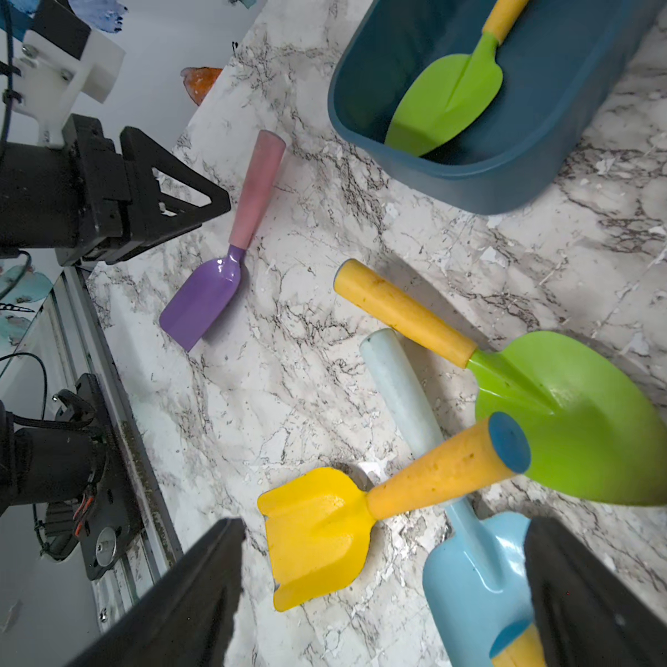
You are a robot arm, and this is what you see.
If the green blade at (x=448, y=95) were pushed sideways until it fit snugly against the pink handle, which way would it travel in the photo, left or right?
left
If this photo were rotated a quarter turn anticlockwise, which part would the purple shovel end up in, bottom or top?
bottom
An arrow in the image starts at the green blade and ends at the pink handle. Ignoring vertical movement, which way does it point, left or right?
left
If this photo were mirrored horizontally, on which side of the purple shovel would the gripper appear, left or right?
left
